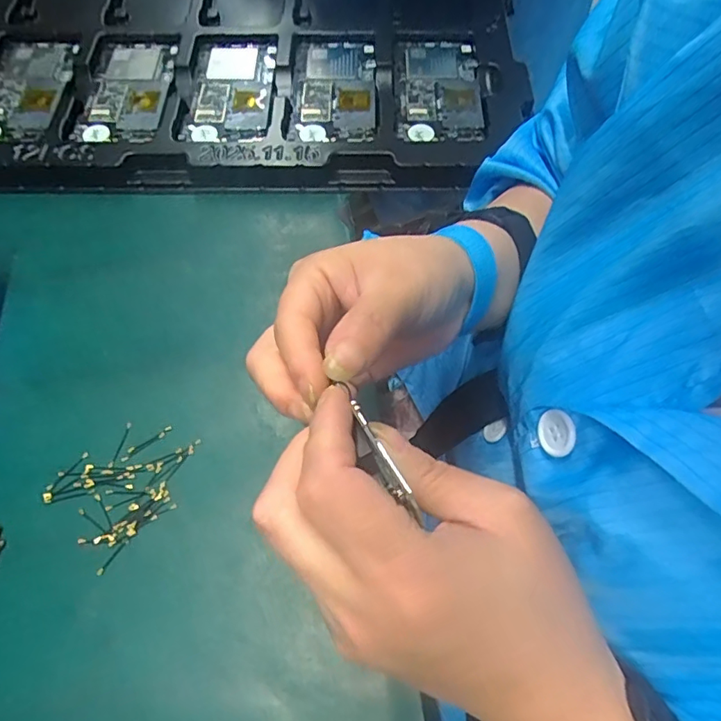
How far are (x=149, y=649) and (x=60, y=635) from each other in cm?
4.7

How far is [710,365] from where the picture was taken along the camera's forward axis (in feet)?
0.57

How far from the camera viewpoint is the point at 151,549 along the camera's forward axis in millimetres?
276

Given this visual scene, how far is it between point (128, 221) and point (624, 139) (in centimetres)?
32.7

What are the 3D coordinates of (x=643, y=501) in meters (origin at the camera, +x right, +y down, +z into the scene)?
(0.098, 0.049, 0.179)

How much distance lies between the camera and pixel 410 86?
0.42m

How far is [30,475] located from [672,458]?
0.32 metres

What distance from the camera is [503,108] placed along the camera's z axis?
401 millimetres

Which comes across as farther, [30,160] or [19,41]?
[19,41]

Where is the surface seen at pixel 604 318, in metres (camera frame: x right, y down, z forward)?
(0.100, -0.017, 0.212)

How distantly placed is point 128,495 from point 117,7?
0.44 m

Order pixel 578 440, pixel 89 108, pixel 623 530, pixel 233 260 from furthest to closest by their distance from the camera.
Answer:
1. pixel 89 108
2. pixel 233 260
3. pixel 578 440
4. pixel 623 530

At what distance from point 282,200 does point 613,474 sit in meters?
0.29

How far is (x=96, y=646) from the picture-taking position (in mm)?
255

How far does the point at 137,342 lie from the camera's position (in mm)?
340

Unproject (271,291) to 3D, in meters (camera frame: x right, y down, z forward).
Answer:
(-0.061, -0.047, 0.353)

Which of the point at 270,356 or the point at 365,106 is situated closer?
the point at 270,356

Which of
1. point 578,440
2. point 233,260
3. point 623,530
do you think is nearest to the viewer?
point 623,530

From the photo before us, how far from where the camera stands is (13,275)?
35.3 centimetres

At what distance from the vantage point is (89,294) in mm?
355

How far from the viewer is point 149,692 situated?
245 millimetres

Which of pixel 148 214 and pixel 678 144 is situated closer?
pixel 678 144

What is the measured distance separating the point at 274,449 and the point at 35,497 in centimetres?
13.4
